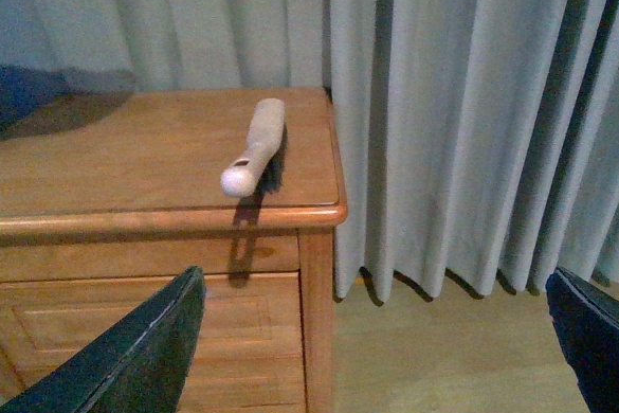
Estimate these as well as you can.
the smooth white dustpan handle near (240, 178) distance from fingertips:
260 mm
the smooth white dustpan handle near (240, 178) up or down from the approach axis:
down
